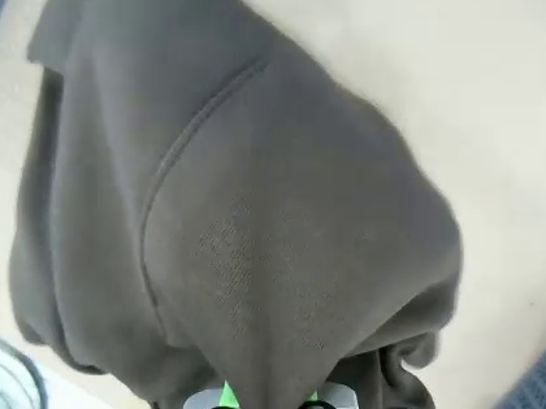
Am I right that the point at [451, 79] is closer to the camera than the point at [246, 381], or not? Reply YES or NO.
NO.
How far from the camera would you say the point at [531, 304] is?
419 mm.
How much farther into the scene does the point at [456, 191] lie than the point at [304, 349]?
286 mm.
For the point at [354, 310] and the point at [537, 39], whose distance to the camera is larger?
The point at [537, 39].
Length of the straight line joining the point at [456, 191] and the point at [246, 381]?
338 mm.
